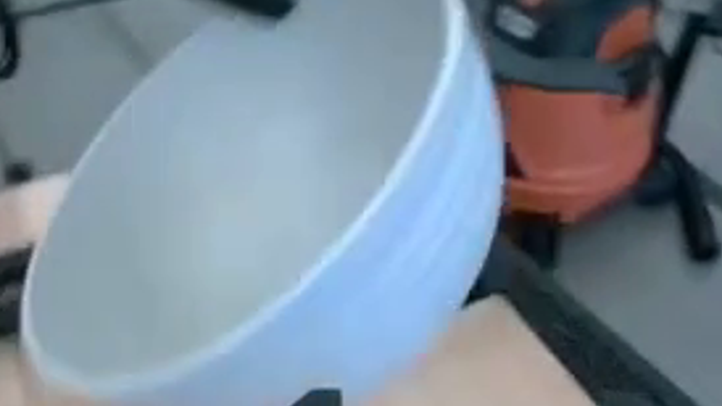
How far into the scene is point (641, 188), counting from the camera in cm? Answer: 199.6
How far into the scene is point (212, 135), counting from the camera in cm? Answer: 29.5
How far into the scene is point (251, 383), counting from the camera in cm? Answer: 18.5
How far into the scene is point (496, 394), counting from the camera in cm? Answer: 42.7
How far into the scene is point (420, 272), counting from the camera in cm? Answer: 18.9
